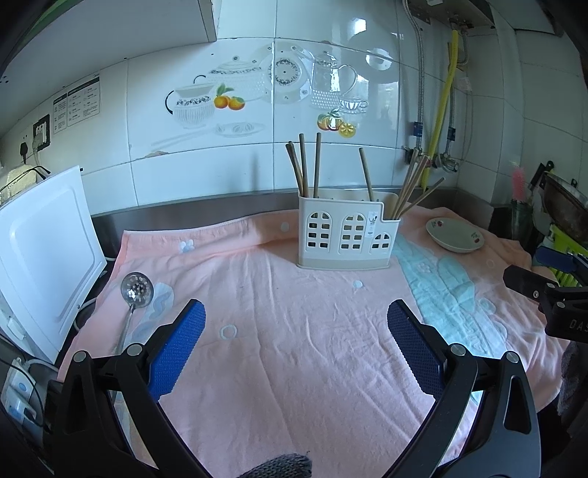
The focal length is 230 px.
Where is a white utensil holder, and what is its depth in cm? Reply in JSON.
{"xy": [344, 233], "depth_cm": 39.9}
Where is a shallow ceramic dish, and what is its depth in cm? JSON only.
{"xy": [458, 236], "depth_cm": 53.3}
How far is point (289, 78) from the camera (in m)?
0.396
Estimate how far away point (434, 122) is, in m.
0.522
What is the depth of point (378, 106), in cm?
47.0
